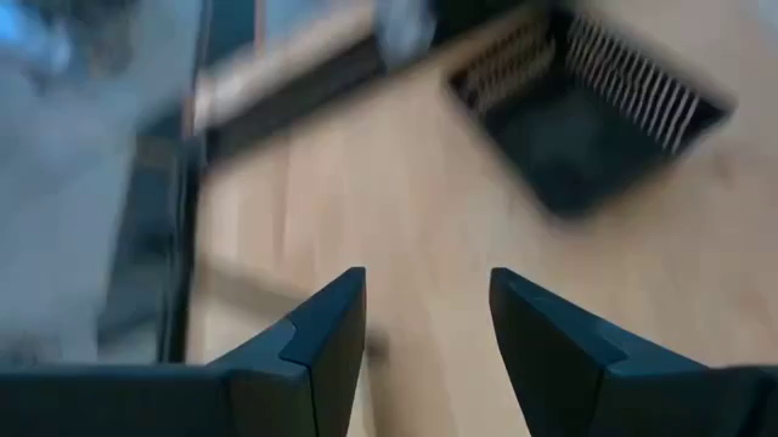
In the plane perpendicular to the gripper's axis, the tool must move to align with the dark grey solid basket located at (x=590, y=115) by 13.8 cm right and 3.0 cm up.
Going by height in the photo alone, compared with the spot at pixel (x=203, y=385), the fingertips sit higher.
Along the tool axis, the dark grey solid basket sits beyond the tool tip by 20.8 cm.
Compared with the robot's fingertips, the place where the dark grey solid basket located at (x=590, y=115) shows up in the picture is higher.
